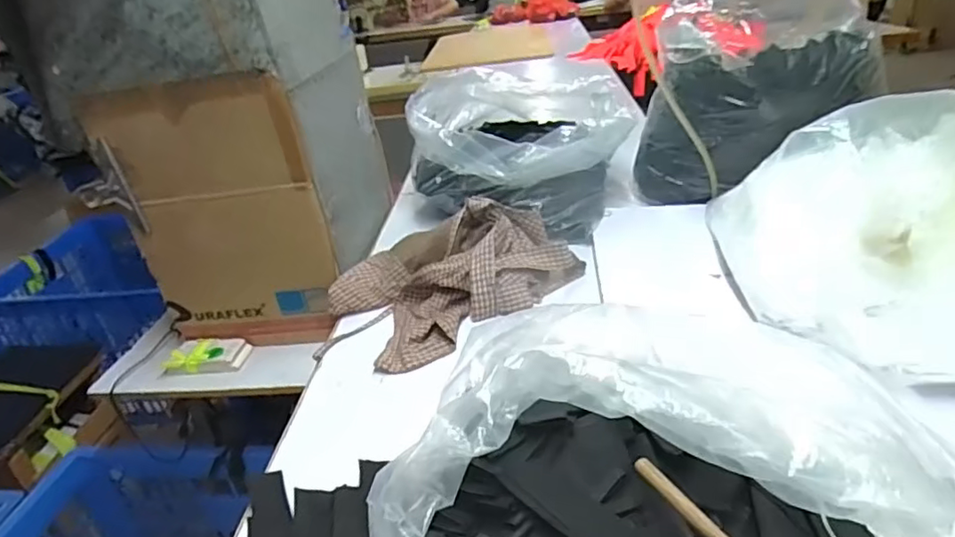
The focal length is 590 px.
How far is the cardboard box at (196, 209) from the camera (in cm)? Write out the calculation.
Endpoints: (178, 81), (256, 345)
True size ≈ 41.2 cm
Size in the image = √((256 − 178)² + (345 − 81)²) = 275 px
Depth = focal length × true size ÷ size in the image = 590 × 41.2 ÷ 275 = 88.4 cm
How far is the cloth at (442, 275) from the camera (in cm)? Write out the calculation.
Endpoints: (374, 370), (573, 253)
True size ≈ 35.2 cm
Size in the image = √((573 − 374)² + (370 − 253)²) = 231 px
Depth = focal length × true size ÷ size in the image = 590 × 35.2 ÷ 231 = 89.9 cm
